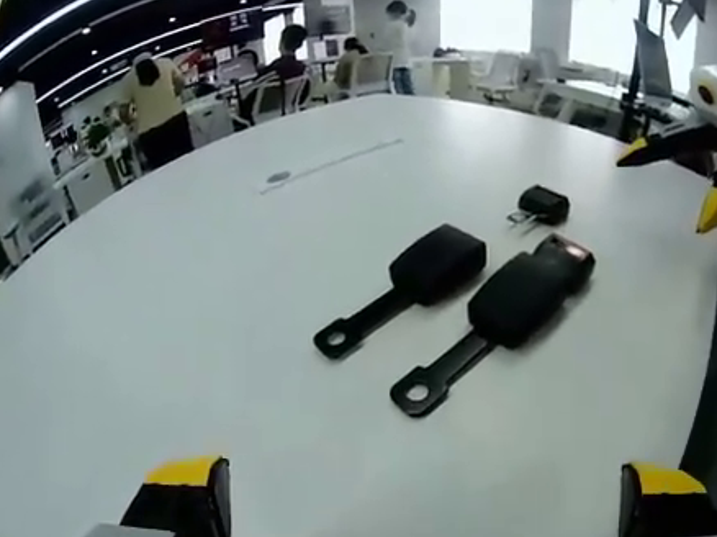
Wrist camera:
The camera sees pixel (416, 121) at a depth of 0.72 m.
Between pixel (541, 141) and pixel (609, 367), the more distant from the lens is pixel (541, 141).
Relative to the camera, pixel (262, 207) sits at a depth of 0.45 m.
Ranking pixel (432, 112) and pixel (460, 441) by depth, the farther comes out as pixel (432, 112).
From where the picture was taken, pixel (550, 397) is about 0.18 m away.
